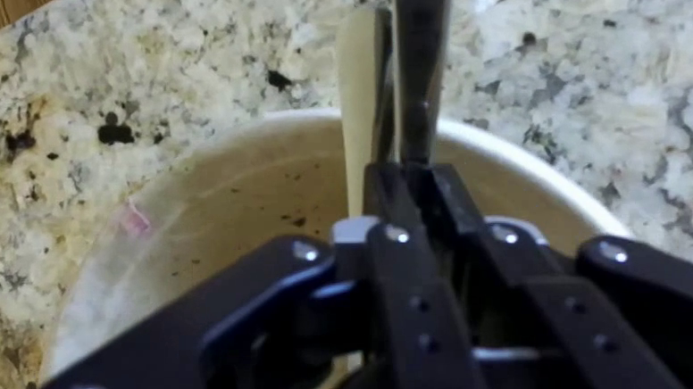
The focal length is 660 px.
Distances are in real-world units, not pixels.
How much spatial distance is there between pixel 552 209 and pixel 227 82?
146mm

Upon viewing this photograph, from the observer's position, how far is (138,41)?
10.96 inches

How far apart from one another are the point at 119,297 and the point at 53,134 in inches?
4.07

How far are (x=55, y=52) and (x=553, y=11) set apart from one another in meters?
0.212

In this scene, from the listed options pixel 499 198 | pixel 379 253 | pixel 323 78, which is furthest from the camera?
pixel 323 78

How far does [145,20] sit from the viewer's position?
277 millimetres

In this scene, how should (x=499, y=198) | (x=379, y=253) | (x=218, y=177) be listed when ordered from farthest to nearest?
(x=218, y=177) → (x=499, y=198) → (x=379, y=253)

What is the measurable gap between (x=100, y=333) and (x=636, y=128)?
0.201m

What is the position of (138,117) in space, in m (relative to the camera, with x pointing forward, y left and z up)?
(0.280, 0.091, 0.034)

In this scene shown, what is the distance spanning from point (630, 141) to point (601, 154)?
1.0 centimetres

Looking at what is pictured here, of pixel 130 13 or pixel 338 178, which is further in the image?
pixel 130 13

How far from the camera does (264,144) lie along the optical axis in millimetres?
206

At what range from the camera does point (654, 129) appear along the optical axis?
233 millimetres

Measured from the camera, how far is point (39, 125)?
0.952ft

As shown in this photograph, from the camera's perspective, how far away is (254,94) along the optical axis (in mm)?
269

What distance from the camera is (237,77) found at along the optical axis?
269mm

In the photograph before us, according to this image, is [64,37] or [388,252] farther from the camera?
[64,37]

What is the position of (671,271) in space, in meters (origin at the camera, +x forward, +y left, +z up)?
(0.121, -0.057, -0.013)

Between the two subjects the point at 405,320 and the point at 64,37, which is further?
the point at 64,37

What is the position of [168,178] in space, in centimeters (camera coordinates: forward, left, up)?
(21.2, 5.9, 0.5)

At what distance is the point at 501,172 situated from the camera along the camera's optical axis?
185 millimetres

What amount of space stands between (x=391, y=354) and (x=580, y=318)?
3.0 centimetres

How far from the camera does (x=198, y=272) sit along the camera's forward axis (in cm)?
24.3
